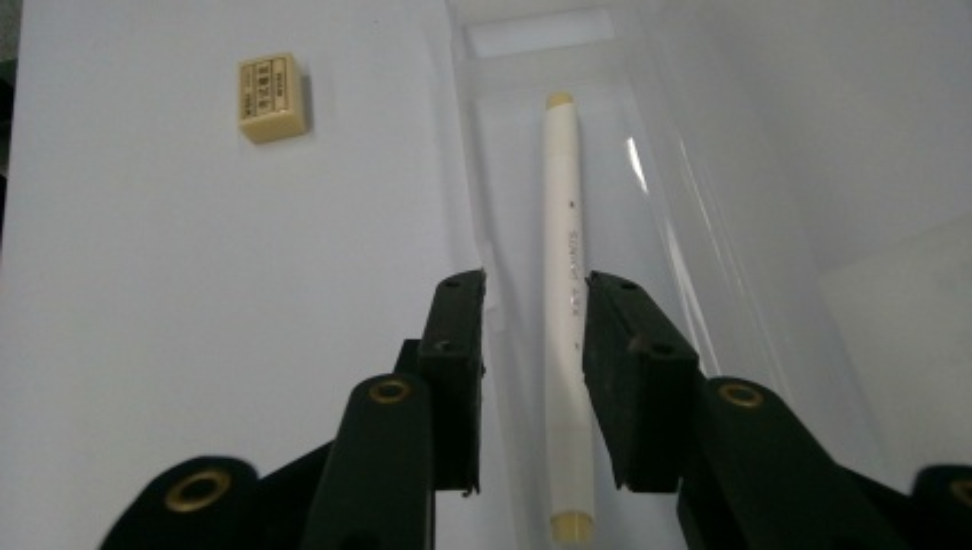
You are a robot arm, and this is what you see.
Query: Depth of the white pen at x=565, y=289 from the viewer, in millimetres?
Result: 161
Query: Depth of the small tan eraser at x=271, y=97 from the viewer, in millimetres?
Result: 192
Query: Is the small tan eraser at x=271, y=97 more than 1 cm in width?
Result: yes
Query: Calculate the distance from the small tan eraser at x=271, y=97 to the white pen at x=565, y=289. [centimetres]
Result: 13
